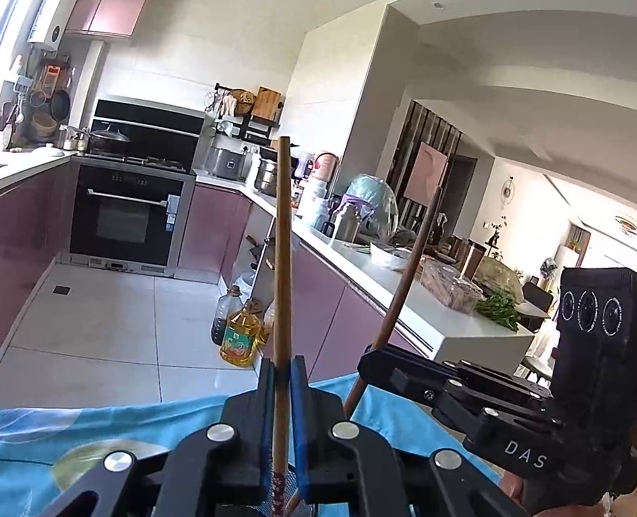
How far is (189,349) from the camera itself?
160.5 cm

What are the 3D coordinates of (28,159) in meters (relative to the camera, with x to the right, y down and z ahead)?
(-1.475, -0.561, 1.178)

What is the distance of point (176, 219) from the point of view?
2.122 meters

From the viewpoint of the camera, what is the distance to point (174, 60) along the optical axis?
2.119m

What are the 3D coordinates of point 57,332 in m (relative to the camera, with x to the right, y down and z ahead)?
(-1.291, 0.355, 1.250)

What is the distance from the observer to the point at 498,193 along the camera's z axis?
165.36 inches

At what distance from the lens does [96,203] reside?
5.991 feet

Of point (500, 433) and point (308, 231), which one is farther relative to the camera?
point (308, 231)

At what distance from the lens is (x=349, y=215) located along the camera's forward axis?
137.6cm

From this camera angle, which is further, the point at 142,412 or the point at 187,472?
the point at 142,412

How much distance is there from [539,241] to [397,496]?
5219mm

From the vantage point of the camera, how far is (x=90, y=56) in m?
1.737

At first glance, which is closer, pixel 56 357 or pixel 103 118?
pixel 56 357

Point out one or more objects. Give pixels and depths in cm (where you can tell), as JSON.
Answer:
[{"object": "oven", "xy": [125, 219], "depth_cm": 196.6}, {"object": "light wooden chopstick", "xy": [283, 257]}]

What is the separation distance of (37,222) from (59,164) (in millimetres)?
388

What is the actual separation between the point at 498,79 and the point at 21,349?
3.395 m

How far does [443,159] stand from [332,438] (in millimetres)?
4064

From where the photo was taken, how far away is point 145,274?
2.180 metres
